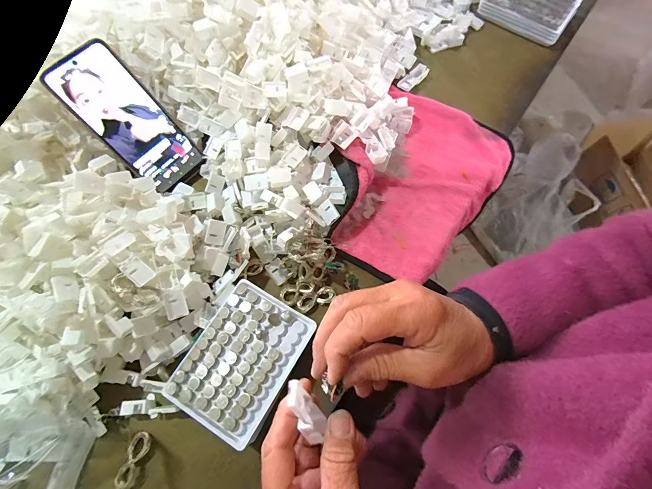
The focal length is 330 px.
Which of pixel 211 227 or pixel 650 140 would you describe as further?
pixel 650 140

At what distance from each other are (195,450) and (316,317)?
0.175m

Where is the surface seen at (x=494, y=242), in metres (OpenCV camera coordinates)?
(0.557, -0.005, 1.101)

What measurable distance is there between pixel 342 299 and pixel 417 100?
34.2cm

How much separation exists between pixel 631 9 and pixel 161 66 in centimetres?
230.7

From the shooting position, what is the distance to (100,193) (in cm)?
34.5

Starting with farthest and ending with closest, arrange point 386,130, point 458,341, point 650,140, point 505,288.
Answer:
1. point 650,140
2. point 386,130
3. point 505,288
4. point 458,341

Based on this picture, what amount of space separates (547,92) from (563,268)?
4.988 ft

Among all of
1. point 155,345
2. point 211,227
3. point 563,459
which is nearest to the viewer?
point 563,459

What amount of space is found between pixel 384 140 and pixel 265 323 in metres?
0.258

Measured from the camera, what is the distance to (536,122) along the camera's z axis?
139.4cm

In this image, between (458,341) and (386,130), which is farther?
(386,130)

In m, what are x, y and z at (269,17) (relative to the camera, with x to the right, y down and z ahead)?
(-0.064, -0.255, 0.374)

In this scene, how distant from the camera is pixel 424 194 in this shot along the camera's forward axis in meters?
0.423

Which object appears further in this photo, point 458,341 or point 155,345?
point 155,345

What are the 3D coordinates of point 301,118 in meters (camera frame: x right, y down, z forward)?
(-0.030, -0.152, 0.402)

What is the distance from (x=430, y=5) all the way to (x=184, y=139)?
1.469 ft

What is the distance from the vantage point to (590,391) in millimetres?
180

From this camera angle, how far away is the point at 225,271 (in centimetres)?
36.9

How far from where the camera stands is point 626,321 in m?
0.216

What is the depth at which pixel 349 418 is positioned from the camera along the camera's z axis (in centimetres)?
23.9

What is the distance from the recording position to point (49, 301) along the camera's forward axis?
29.2 cm

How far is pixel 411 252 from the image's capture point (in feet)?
1.294
